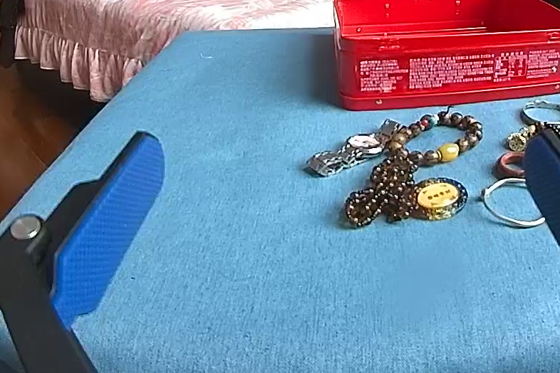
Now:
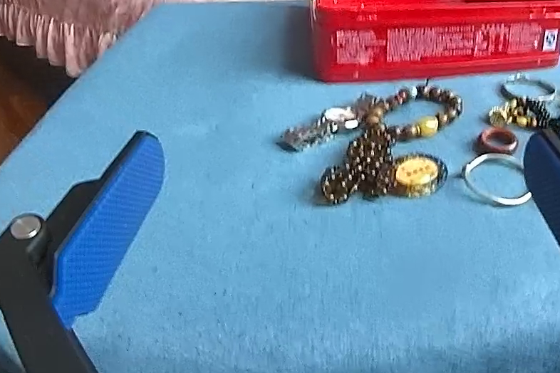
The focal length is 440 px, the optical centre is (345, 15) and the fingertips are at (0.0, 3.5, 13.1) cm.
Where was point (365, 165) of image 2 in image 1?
[388, 189]
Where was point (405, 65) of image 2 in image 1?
[427, 92]
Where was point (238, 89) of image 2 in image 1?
[264, 116]
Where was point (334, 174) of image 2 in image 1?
[358, 198]
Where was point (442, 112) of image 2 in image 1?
[462, 137]
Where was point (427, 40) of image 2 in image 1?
[448, 68]
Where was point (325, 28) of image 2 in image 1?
[349, 57]
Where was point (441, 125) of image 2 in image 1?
[462, 150]
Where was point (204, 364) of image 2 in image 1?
out of view
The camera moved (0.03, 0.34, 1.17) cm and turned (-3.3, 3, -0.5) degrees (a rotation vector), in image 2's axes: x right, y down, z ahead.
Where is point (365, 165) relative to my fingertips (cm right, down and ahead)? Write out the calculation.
Match in image 1: (388, 189)
Lens distortion: small
Without the rotation = (388, 189) rotated by (3.3, -3, 0.5) degrees = (363, 160)
Disparity in y = 160 - 165 = -5 px, too small to triangulate
Depth by eye: about 25.6 cm
Right of the camera: about 1.2 cm
Down from the camera: about 9.1 cm
Offset = (right, down, depth) - fingertips = (1.2, 9.1, 25.6) - (0.0, 3.5, 13.1) = (1.2, 5.6, 12.5) cm
Between the fingers? no
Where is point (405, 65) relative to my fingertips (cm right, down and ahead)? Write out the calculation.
Match in image 1: (427, 92)
Lens distortion: small
Without the rotation = (427, 92) rotated by (3.3, -3, 0.5) degrees = (402, 66)
Disparity in x = 402 - 405 = -3 px, too small to triangulate
Depth by eye: about 38.6 cm
Right of the camera = (x - centre x) * depth / focal length = (405 - 345) * 38.6 / 440 = 5.3 cm
Down from the camera = (y - centre y) * depth / focal length = (65 - 15) * 38.6 / 440 = 4.4 cm
Offset = (right, down, depth) - fingertips = (5.3, 4.4, 38.6) - (0.0, 3.5, 13.1) = (5.3, 0.9, 25.5) cm
Between the fingers? no
